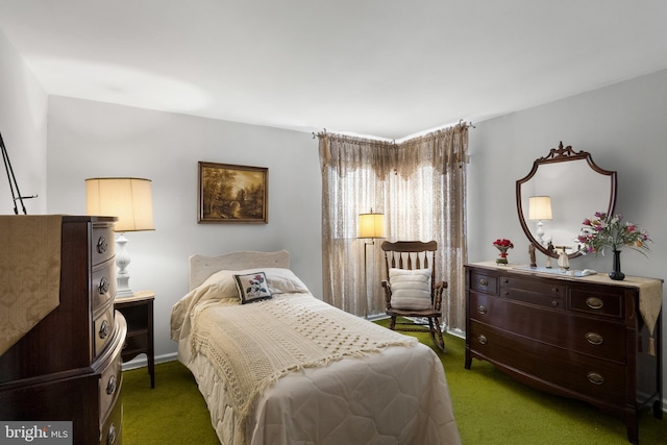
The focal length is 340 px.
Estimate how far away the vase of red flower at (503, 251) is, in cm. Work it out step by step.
Opposite edges: (503, 238), (503, 264)
Physical size ≈ 24.9 cm
Apparent size = 264 − 238 = 26 px
Distance = focal length × physical size ÷ apparent size = 340 × 24.9 ÷ 26 = 325.6 cm
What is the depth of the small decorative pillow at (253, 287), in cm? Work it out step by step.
Opposite edges: (236, 289), (267, 283)
Physical size ≈ 28.2 cm
Apparent size = √((267 − 236)² + (289 − 283)²) = 32 px
Distance = focal length × physical size ÷ apparent size = 340 × 28.2 ÷ 32 = 299.6 cm
